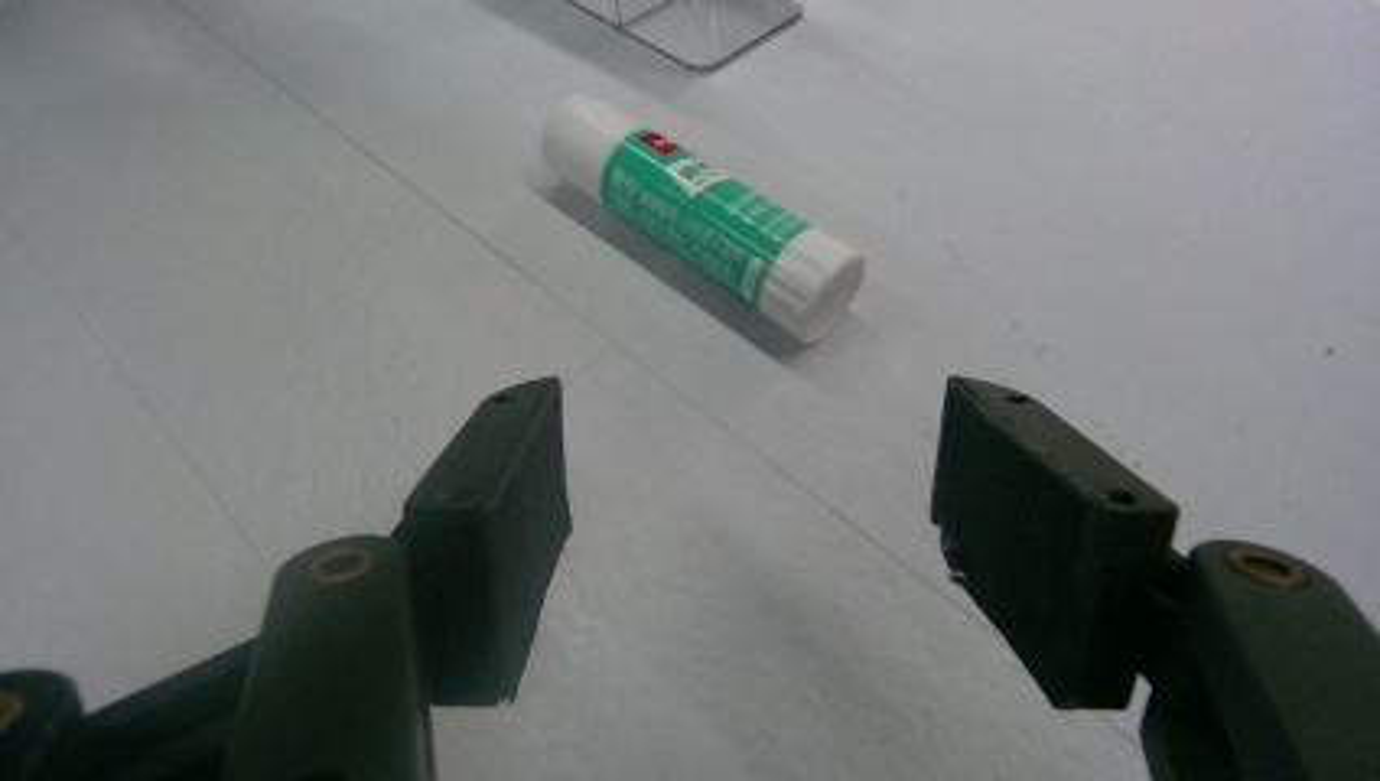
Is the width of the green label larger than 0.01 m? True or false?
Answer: true
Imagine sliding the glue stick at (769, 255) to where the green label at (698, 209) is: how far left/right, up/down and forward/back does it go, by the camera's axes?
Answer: left 0.017 m; up 0.013 m; forward 0.009 m
